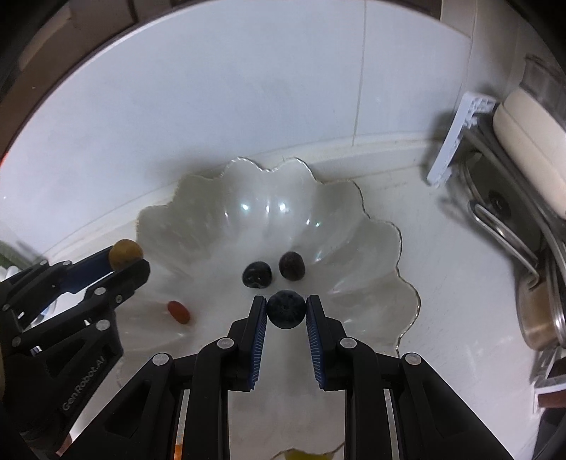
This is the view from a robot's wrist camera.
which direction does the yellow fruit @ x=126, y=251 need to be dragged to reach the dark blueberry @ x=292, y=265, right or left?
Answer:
right
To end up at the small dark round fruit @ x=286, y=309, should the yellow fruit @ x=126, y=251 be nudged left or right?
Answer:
right
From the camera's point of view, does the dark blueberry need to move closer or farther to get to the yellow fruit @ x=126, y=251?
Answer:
closer
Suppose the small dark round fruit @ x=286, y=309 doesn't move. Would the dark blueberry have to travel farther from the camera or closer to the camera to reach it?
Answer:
closer
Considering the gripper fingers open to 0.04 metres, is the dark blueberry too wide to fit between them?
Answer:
no
